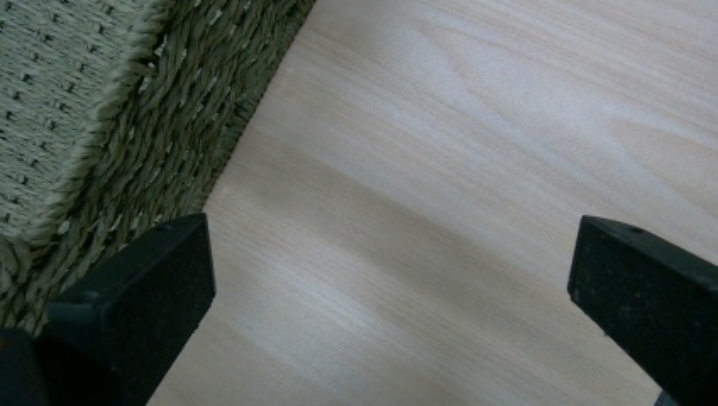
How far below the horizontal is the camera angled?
82 degrees.

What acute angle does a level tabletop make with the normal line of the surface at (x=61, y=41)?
89 degrees.

